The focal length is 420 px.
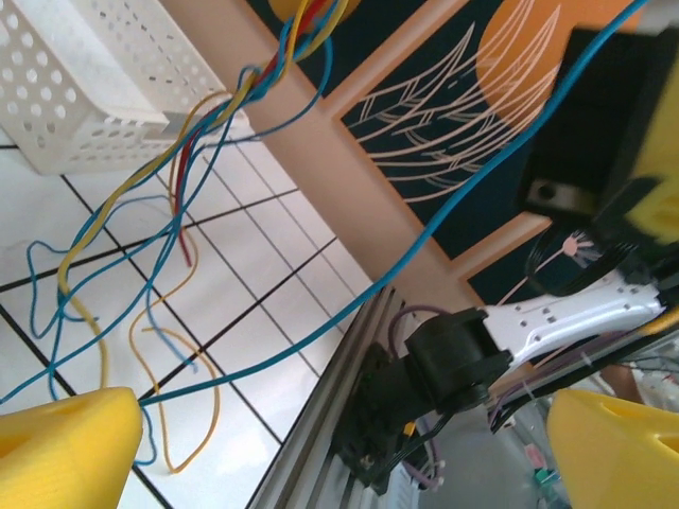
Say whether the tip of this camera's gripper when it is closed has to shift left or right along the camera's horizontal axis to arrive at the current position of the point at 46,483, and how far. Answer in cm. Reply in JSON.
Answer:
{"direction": "left", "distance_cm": 4.8}

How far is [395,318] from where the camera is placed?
0.636m

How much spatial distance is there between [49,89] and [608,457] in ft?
1.133

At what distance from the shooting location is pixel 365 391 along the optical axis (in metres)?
0.445

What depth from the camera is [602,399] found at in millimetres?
84

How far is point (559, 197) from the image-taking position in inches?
6.23

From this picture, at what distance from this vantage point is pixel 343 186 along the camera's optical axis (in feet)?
2.407

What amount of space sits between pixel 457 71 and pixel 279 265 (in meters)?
0.416

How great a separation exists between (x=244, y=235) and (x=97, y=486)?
0.404 metres

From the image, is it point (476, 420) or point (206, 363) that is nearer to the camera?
point (206, 363)

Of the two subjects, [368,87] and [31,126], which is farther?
[368,87]

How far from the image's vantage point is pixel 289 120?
0.724m

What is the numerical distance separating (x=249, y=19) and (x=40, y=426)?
2.497 feet

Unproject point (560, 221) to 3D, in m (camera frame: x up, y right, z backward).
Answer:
(0.014, 0.087, -0.163)

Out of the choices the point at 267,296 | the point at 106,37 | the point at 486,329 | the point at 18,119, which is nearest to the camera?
the point at 18,119

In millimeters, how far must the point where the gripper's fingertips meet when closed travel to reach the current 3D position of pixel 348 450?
319

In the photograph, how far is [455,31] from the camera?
2.060 ft

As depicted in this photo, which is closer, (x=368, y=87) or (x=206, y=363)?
(x=206, y=363)

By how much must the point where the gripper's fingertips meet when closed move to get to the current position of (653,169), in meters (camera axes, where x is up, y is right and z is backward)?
(0.054, 0.071, -0.001)

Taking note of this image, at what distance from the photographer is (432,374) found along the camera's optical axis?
0.392 m

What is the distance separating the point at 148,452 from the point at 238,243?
0.801 ft

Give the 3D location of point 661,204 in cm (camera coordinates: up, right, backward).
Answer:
(1.3, 8.2, -10.5)

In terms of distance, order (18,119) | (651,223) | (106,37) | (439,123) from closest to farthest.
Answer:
1. (651,223)
2. (18,119)
3. (106,37)
4. (439,123)

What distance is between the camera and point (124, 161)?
35.9 centimetres

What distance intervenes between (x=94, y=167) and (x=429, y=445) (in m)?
0.458

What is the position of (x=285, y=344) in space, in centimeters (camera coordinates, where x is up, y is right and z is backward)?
(-8.6, -5.1, -41.6)

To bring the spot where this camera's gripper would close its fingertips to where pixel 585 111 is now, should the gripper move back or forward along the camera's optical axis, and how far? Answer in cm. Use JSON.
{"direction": "forward", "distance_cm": 5.4}
